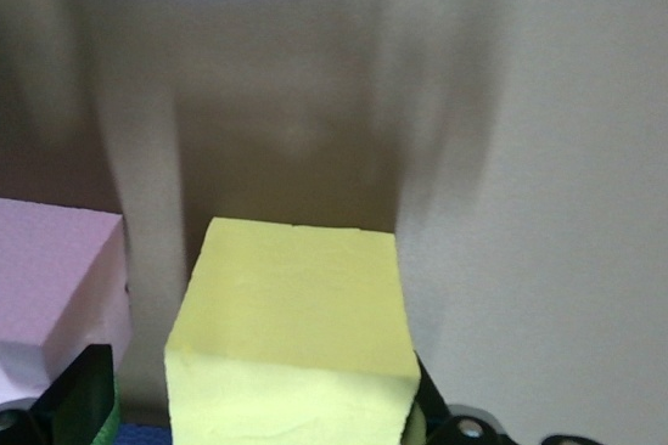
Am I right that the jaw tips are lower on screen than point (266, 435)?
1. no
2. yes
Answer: 1. no
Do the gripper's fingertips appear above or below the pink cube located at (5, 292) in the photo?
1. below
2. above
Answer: 1. below
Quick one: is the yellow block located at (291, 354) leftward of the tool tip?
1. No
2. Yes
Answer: 1. No
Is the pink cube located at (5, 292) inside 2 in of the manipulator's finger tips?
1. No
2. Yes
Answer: 1. No
